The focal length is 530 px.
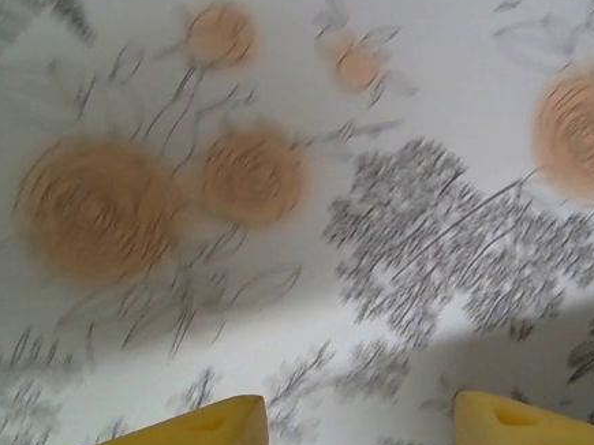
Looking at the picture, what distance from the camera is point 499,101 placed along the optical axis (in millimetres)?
156

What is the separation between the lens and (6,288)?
14.4 centimetres

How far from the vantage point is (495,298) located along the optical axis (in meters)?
0.16

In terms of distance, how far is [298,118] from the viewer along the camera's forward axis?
0.15m

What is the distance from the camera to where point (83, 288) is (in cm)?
14.5

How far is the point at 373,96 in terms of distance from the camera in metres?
0.15

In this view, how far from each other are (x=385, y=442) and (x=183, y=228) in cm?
8.4

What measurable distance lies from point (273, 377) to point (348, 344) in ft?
0.07

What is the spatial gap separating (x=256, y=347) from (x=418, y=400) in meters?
0.05

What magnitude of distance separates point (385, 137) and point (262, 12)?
4.9 cm

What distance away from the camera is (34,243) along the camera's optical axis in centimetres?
14.4

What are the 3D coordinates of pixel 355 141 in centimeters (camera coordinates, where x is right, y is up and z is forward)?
(1.7, 2.3, 15.2)

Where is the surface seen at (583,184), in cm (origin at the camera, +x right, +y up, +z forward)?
(9.0, 1.2, 15.8)

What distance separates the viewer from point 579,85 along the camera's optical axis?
0.16m

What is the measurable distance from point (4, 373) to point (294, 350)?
2.93 inches

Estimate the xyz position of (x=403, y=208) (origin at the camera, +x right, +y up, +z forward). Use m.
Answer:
(0.031, 0.004, 0.153)

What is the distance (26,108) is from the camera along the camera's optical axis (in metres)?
0.14

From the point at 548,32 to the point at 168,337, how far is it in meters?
0.14
